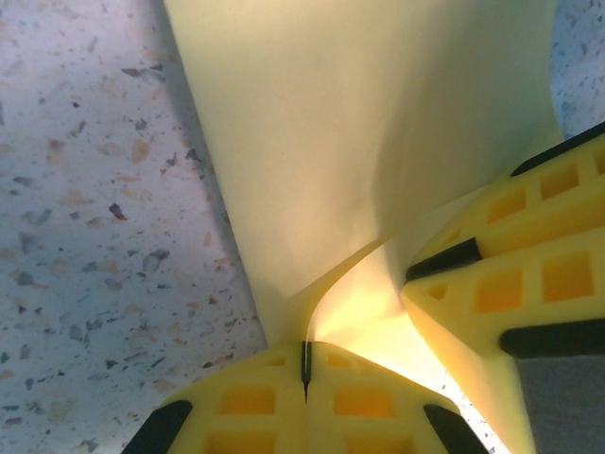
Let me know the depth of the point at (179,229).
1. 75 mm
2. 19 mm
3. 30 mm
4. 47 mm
1
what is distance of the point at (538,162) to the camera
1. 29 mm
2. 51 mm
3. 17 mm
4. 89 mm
4
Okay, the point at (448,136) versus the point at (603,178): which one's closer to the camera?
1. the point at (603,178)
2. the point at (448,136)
1
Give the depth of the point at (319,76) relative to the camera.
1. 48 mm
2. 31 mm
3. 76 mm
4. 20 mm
3
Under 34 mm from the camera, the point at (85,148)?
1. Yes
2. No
2
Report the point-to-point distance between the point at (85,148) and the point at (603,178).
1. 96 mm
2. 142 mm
1
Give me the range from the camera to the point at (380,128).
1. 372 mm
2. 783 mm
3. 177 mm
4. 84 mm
4
